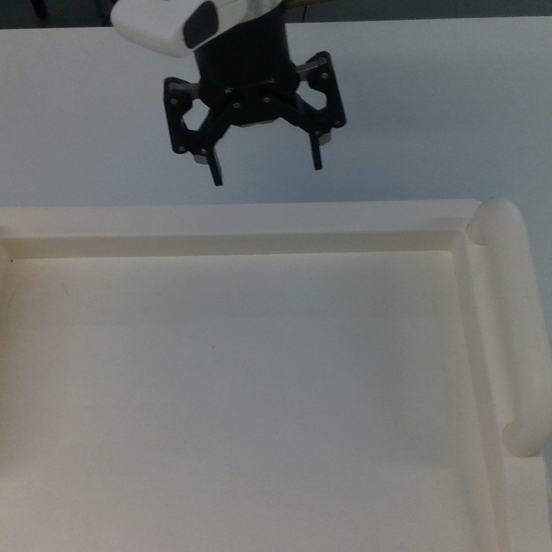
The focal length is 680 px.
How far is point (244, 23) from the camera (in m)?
0.493
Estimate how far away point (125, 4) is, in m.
0.458
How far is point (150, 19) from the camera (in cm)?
44.2
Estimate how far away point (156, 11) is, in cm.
44.3
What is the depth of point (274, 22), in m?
0.496
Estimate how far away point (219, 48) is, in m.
0.499
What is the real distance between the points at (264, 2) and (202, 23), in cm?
5.1
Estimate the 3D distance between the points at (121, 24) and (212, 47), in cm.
6.7
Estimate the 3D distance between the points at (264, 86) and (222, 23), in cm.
9.4
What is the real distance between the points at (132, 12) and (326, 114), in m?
0.195
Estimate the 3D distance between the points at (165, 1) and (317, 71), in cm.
15.0
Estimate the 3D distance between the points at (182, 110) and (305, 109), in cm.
10.3
